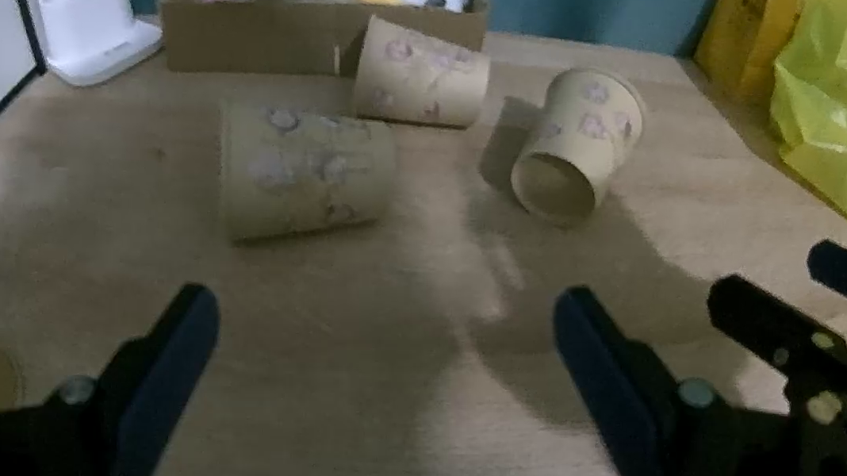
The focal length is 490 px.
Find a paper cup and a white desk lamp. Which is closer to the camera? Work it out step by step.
Paper cup: at (422, 79), depth ≈ 29.8 cm
White desk lamp: at (96, 36), depth ≈ 37.1 cm
Comparison: 29.8 < 37.1
Answer: paper cup
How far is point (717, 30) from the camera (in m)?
0.410
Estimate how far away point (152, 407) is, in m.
0.073
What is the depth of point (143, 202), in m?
0.265
